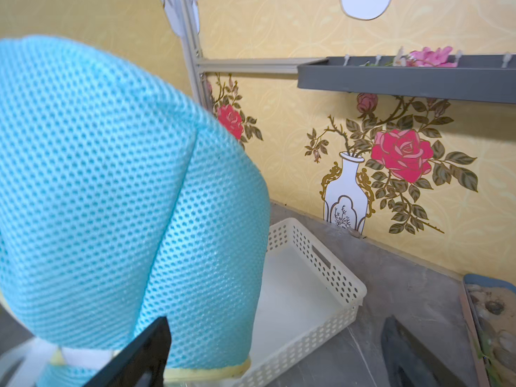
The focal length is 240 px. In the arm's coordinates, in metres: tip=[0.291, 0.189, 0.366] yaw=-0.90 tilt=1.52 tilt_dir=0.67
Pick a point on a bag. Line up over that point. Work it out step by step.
Bag: pixel (102, 185)
Spot straight below the gripper: below the image
Offset right in the image ≈ -0.071 m
Offset up in the image ≈ 0.031 m
Image right, in the arm's axes = (cos(yaw), sin(yaw)) = (cos(-0.90), sin(-0.90)) = (0.622, -0.783)
Image up, in the arm's axes = (-sin(yaw), cos(yaw)) = (0.783, 0.622)
Move = offset right × image right + offset up × image up = -0.071 × (0.622, -0.783) + 0.031 × (0.783, 0.622) = (-0.020, 0.075) m
Target = tip + move = (0.291, 0.189) + (-0.020, 0.075) = (0.271, 0.264) m
Length of the move = √((-0.020)² + 0.075²) = 0.078 m
Lined up already (within 0.02 m)? 0.078 ≥ 0.02, so no
